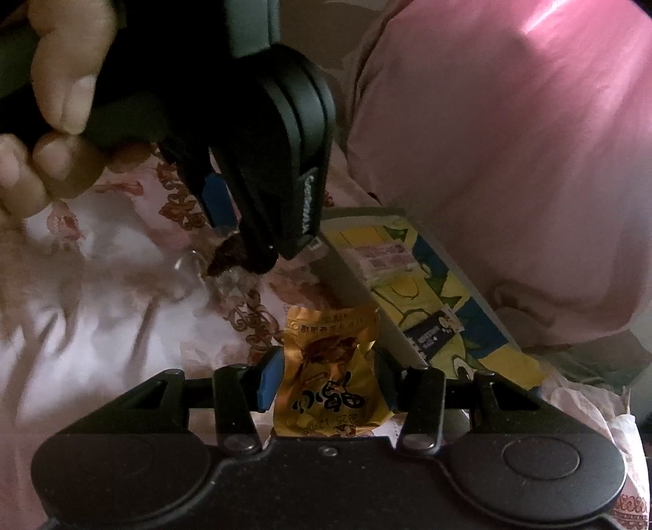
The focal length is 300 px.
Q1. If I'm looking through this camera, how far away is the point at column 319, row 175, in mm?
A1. Maybe 97 millimeters.

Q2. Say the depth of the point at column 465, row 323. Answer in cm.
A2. Somewhere near 41.9 centimeters.

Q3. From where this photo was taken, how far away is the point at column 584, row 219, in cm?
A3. It's roughly 43.7 centimeters from the lens.

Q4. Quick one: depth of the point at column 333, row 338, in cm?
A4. The depth is 15.0 centimeters.

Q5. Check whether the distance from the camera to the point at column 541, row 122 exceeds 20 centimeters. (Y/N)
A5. Y.

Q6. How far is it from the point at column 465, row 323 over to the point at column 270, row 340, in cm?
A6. Roughly 32.3 centimeters.

